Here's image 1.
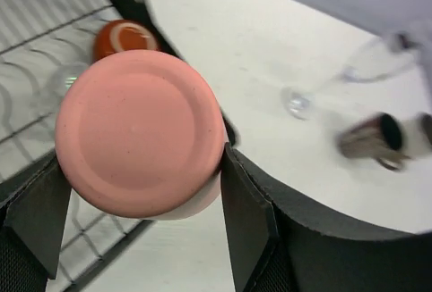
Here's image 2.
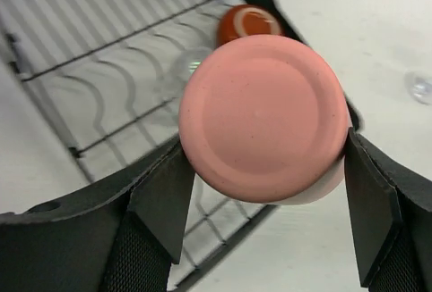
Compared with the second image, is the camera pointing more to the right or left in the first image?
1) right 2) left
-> 1
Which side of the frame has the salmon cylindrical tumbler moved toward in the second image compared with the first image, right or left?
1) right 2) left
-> 1
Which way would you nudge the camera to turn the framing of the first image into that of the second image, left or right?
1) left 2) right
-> 1
